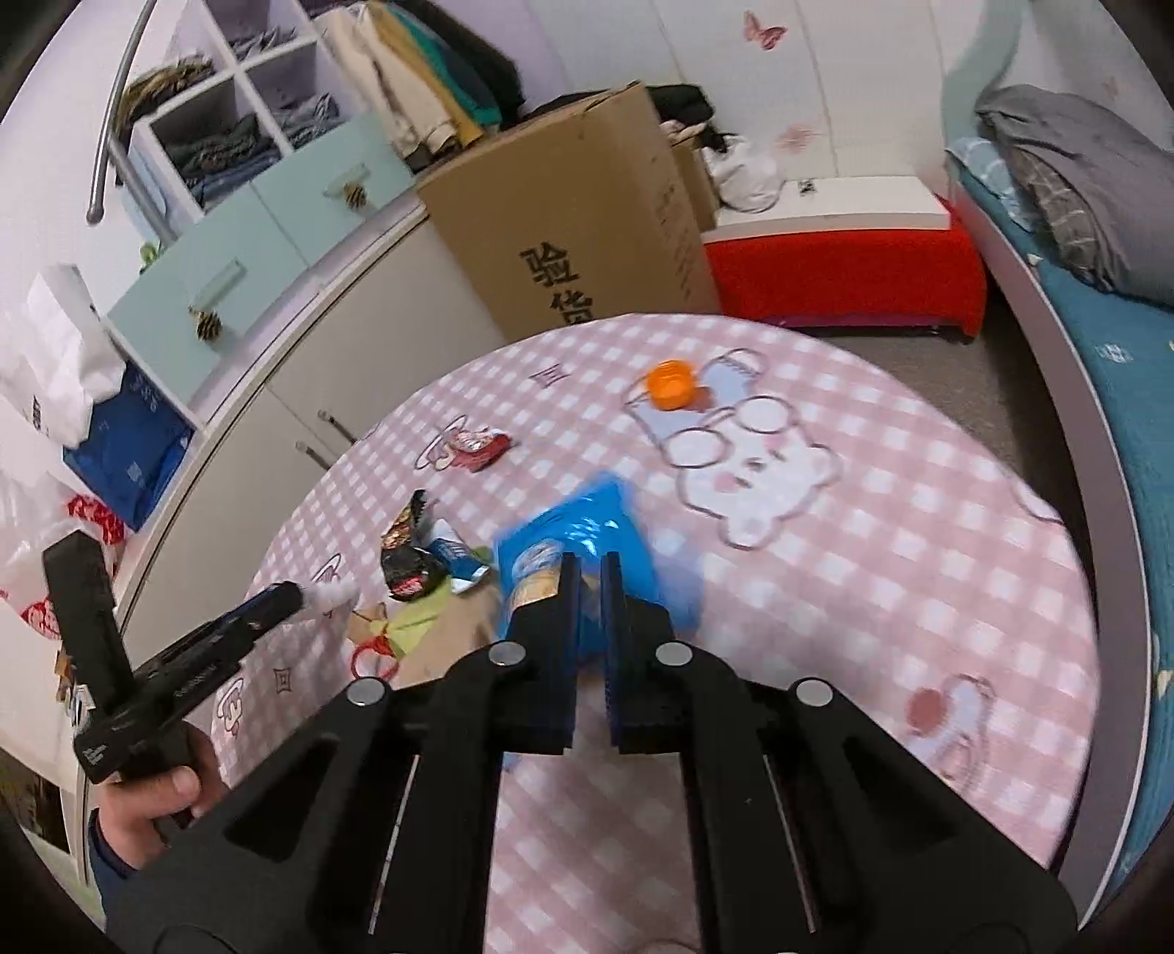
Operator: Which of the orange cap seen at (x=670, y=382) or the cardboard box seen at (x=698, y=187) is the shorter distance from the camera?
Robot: The orange cap.
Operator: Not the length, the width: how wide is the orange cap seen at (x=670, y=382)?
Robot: 2.7 cm.
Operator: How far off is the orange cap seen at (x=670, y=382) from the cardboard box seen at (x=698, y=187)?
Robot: 99.2 cm.
